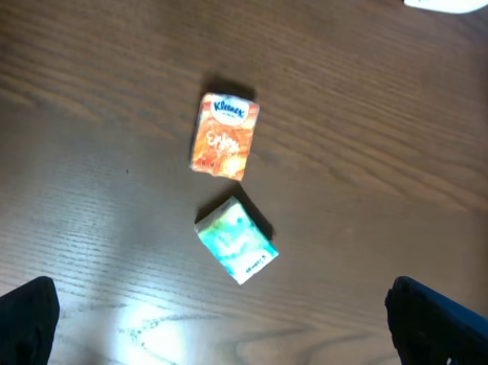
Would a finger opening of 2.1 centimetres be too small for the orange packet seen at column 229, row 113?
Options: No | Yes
Yes
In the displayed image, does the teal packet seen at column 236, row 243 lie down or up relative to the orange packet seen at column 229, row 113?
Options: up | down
down
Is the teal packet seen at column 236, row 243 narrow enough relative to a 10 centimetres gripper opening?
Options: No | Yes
Yes
